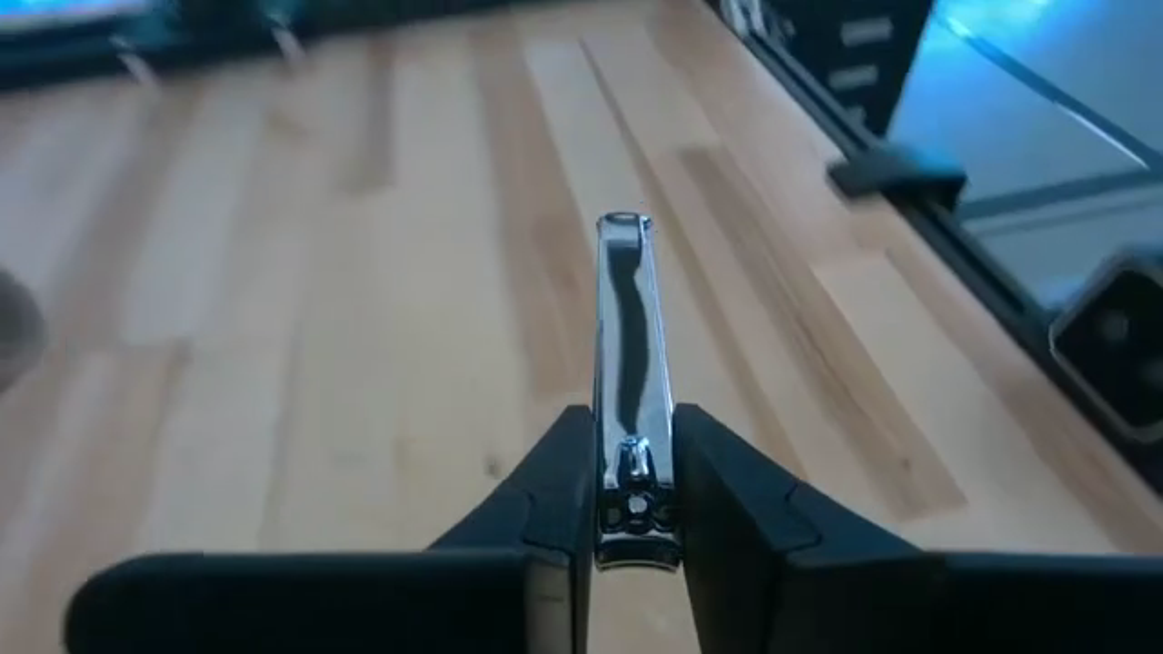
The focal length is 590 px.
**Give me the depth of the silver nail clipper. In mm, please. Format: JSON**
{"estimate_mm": 112}

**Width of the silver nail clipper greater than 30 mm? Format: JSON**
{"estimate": false}

